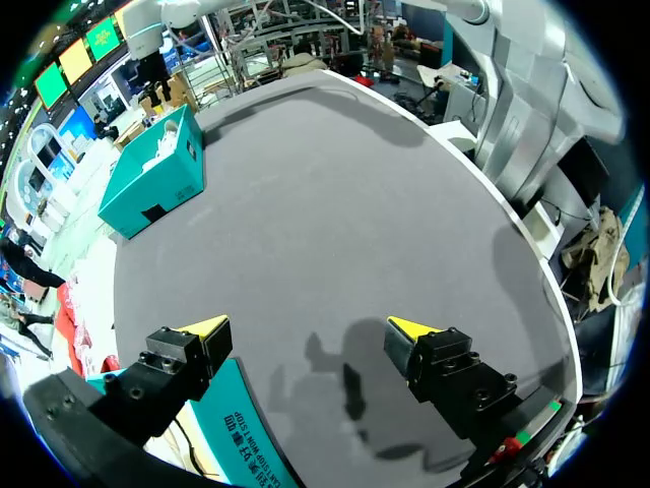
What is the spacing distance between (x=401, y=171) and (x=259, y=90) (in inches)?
30.25

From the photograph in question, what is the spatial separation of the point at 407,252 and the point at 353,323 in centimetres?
14.7

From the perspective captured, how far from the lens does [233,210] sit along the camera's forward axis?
0.431 meters

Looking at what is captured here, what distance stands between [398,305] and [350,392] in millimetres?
150

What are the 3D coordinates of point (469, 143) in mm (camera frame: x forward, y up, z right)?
(767, 476, 744)

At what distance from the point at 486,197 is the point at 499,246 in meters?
0.125

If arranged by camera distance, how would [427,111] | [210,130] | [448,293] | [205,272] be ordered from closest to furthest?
[448,293] < [205,272] < [210,130] < [427,111]

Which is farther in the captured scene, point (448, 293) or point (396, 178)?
point (396, 178)

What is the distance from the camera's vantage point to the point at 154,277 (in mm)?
383

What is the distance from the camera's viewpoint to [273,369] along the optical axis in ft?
0.914

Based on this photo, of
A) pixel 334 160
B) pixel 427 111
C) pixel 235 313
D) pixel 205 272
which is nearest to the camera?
pixel 235 313

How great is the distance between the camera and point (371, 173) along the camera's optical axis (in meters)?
0.430

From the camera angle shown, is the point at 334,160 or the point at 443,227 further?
the point at 334,160

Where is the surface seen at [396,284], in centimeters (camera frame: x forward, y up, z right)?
(31.6, -6.6, 12.5)

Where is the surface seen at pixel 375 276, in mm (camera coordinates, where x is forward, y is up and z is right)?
(328, -54, 92)

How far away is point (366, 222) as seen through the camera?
1.231 ft

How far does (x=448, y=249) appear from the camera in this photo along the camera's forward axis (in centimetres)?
32.8

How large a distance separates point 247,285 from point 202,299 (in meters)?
0.097

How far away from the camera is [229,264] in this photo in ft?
1.222

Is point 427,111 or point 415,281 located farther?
point 427,111

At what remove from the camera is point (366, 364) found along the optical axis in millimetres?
267

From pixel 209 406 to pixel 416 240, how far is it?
0.392 metres

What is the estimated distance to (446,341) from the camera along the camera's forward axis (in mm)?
71
